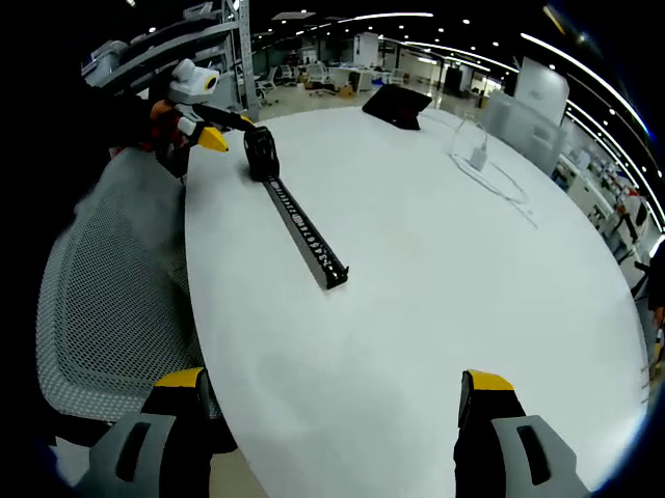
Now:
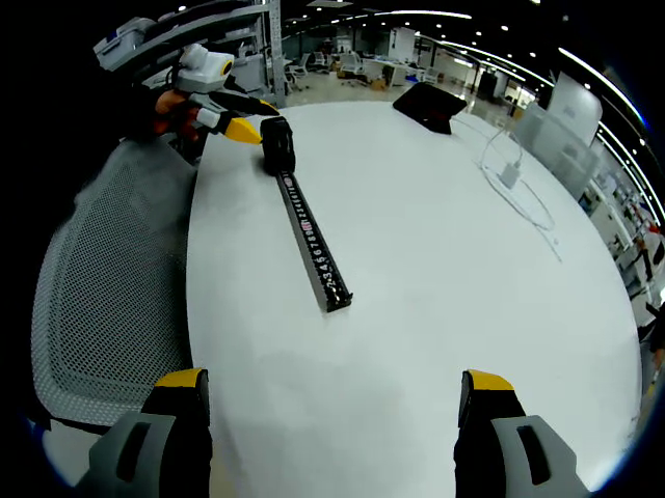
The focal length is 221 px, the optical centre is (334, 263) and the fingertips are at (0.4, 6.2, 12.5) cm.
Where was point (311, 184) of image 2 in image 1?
[296, 184]
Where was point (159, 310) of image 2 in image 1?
[163, 309]
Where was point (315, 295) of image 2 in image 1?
[313, 275]
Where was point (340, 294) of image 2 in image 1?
[337, 270]
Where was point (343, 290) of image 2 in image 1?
[339, 267]
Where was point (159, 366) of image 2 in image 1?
[166, 360]
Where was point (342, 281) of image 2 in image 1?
[337, 260]
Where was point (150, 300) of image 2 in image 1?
[153, 300]
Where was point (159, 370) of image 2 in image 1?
[166, 364]
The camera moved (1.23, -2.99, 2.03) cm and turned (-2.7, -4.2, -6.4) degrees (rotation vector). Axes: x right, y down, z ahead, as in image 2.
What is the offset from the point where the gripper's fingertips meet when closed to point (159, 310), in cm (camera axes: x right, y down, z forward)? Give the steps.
Match in image 1: (163, 309)
Lens distortion: too large to triangulate
Depth ≈ 18.0 cm
Right of the camera ≈ -19.1 cm
Down from the camera ≈ 5.2 cm
Offset = (right, down, depth) - fingertips = (-19.1, 5.2, 18.0) - (0.4, 6.2, 12.5) = (-19.5, -1.0, 5.5) cm
Between the fingers? no
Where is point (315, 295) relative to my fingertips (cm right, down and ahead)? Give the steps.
Match in image 1: (313, 275)
Lens distortion: small
Without the rotation = (313, 275) rotated by (2.7, 4.2, 6.4) degrees = (329, 263)
Shift in y = 263 - 295 = -32 px
Pixels from centre = 263 - 263 = 0 px
Depth = (focal length × move down - pixels from centre × move ahead) / shift = (221 × (-2.99) - 0 × 2.03) / (-32) = (-660.79 - 0) / (-32) = -660.79 / (-32) = 20.6 cm
Right of the camera = (x - centre x) × depth / focal length = (315 - 334) × 20.6 / 221 = -1.8 cm
Down from the camera = (y - centre y) × depth / focal length = (295 - 263) × 20.6 / 221 = 3.0 cm
Offset = (right, down, depth) - fingertips = (-1.8, 3.0, 20.6) - (0.4, 6.2, 12.5) = (-2.2, -3.2, 8.1) cm
Between the fingers? no
